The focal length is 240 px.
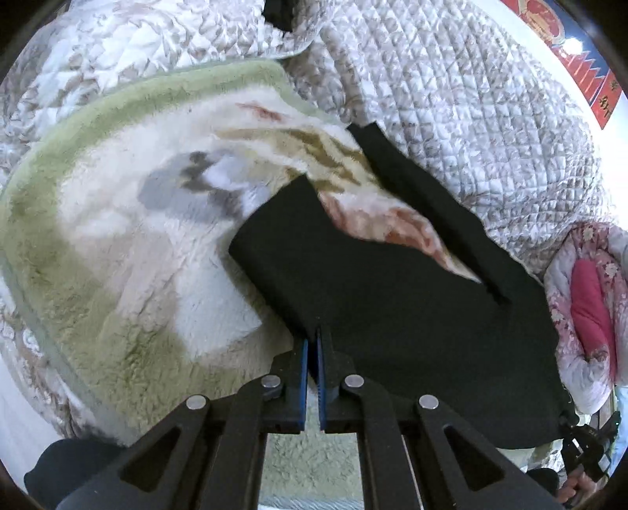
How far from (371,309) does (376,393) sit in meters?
0.09

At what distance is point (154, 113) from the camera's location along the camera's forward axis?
0.14m

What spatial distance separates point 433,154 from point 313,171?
32.3cm

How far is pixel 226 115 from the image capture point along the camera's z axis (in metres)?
0.20

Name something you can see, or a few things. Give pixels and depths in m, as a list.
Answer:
- quilt (451,98): 0.324 m
- blanket (118,251): 0.102 m

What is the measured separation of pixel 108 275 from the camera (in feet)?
0.31

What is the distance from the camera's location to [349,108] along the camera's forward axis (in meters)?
0.38

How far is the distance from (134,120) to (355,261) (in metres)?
0.21

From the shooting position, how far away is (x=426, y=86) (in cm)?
32.0

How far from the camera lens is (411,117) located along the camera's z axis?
35.9 centimetres

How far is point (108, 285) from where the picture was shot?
0.303 ft

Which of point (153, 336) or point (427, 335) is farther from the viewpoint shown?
point (427, 335)

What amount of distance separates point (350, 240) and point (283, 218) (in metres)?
0.06

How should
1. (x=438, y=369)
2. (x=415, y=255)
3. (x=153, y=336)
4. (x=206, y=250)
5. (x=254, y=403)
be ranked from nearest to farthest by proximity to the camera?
(x=254, y=403) < (x=153, y=336) < (x=206, y=250) < (x=438, y=369) < (x=415, y=255)

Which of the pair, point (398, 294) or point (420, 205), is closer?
point (398, 294)

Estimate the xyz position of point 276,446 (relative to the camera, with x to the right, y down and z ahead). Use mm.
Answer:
(-17, 90, 98)

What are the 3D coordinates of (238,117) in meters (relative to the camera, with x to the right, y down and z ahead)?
(-0.076, -0.163, 0.212)

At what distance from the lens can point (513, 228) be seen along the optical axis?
435 millimetres
